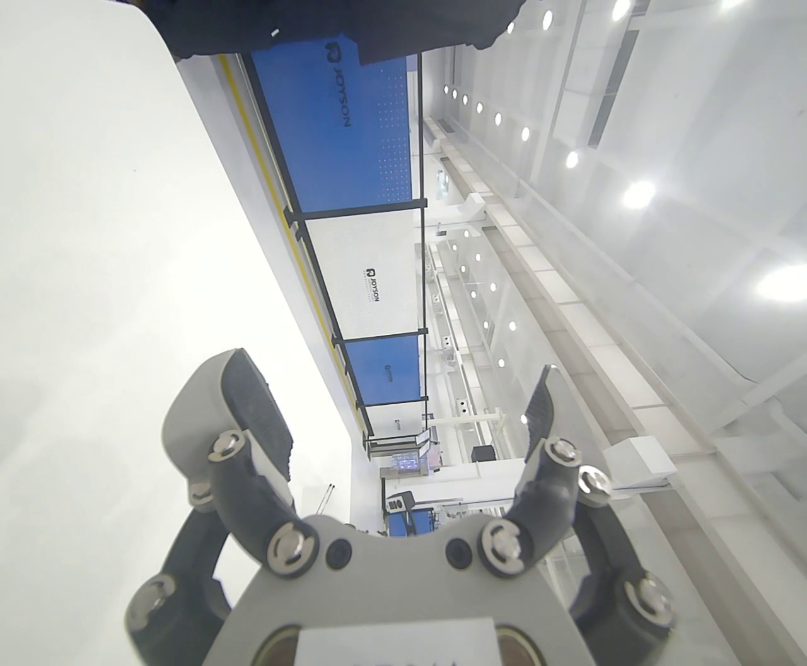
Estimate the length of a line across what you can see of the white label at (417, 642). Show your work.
Physical size ≈ 3.2 cm
Opposite edges: (298, 642), (497, 642)
Size in the image = 497 − 298 = 199 px
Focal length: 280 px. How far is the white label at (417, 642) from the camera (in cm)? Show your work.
Distance = focal length × physical size / size in the image = 280 × 3.2 / 199 = 4.5 cm
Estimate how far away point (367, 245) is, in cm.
237.2
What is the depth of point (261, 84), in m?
1.72
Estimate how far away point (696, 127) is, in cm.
211.9
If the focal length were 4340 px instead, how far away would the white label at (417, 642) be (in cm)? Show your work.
Distance = focal length × physical size / size in the image = 4340 × 3.2 / 199 = 69.8 cm
